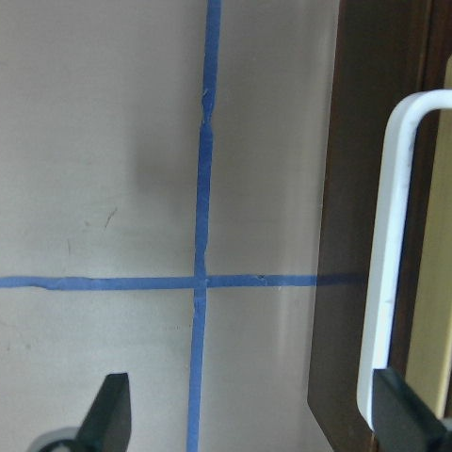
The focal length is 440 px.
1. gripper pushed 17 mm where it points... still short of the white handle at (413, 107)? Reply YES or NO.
YES
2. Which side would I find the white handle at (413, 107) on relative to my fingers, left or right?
right
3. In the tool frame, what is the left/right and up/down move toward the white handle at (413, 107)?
right by 70 mm; up by 104 mm
